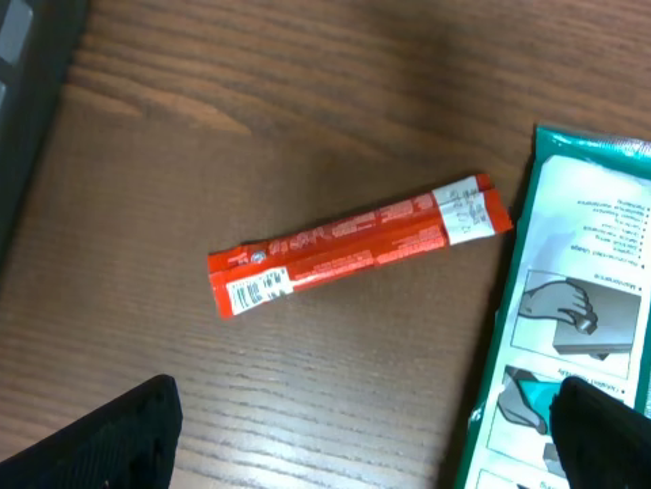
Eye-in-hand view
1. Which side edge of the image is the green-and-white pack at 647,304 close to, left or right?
right
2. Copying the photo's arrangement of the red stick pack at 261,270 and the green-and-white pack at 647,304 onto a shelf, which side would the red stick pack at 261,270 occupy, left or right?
left
